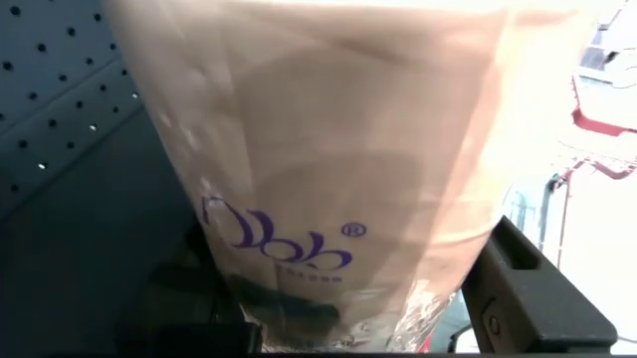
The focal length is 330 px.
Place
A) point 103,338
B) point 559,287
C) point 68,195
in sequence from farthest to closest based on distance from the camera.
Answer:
point 68,195, point 103,338, point 559,287

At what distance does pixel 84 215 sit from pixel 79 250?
3.0cm

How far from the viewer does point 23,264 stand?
22.6 cm

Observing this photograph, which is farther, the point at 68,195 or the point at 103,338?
the point at 68,195

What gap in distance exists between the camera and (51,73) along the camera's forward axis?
9.95 inches

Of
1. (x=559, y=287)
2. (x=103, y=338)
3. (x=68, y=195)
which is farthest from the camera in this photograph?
(x=68, y=195)

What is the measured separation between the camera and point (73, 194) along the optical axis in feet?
0.853

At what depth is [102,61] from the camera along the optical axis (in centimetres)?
28.5

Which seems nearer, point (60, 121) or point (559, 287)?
point (559, 287)

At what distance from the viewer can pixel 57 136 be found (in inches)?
10.40

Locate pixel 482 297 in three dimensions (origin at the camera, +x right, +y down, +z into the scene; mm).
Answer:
(44, 30, 87)

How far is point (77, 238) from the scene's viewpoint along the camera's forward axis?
23.8cm

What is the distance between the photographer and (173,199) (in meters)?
0.262

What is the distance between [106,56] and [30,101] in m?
0.072

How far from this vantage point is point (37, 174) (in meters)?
0.257

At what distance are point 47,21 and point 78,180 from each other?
121 mm

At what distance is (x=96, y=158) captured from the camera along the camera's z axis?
28.3 centimetres

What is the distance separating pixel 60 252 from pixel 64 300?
0.123 feet

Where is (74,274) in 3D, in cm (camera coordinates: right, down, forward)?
(-16.5, 6.1, 22.3)

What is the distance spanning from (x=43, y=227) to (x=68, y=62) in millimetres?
131

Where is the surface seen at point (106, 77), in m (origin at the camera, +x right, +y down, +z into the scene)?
(-0.188, -0.096, 0.291)

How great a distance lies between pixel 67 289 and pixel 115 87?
0.181 m

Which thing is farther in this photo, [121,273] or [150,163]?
[150,163]
